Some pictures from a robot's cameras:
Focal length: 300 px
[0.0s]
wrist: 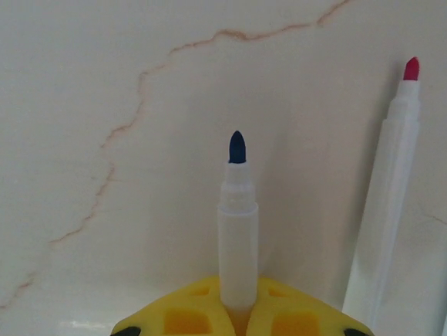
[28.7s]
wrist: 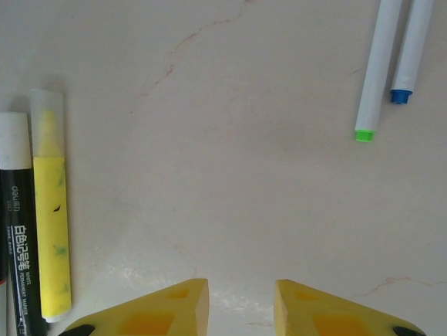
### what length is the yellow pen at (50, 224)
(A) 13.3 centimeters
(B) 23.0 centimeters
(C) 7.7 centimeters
A

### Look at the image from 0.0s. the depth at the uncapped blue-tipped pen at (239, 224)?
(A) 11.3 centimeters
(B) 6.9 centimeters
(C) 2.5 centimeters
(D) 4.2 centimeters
B

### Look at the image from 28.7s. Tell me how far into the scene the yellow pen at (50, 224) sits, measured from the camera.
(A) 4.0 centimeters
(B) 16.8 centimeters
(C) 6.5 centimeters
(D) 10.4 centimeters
B

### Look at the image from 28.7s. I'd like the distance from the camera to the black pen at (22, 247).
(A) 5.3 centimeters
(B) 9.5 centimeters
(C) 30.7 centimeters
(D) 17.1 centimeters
D

